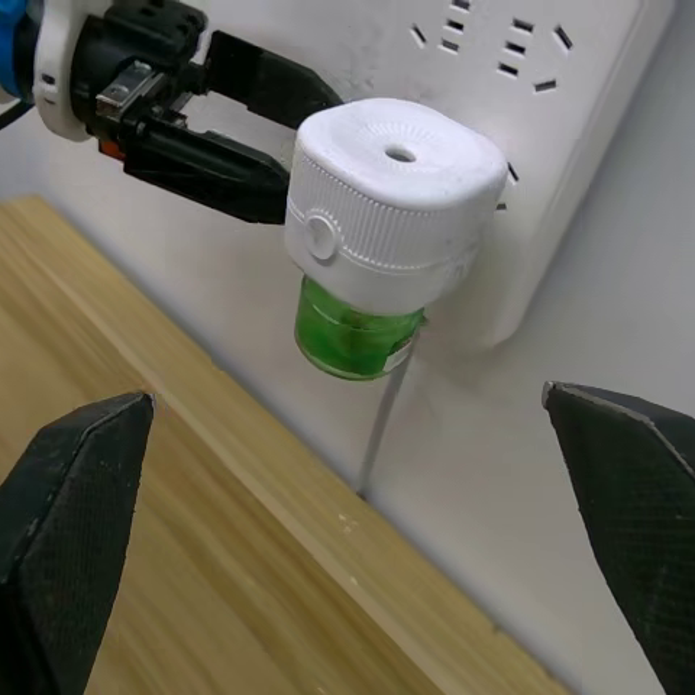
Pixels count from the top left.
Question: Can you estimate how wide the white cap at [396, 184] actually is, in centimeters?
Answer: 6.2 cm

Question: Tell me the distance from the viewpoint to the white cap at [396, 184]. [centimeters]
Answer: 14.7 cm

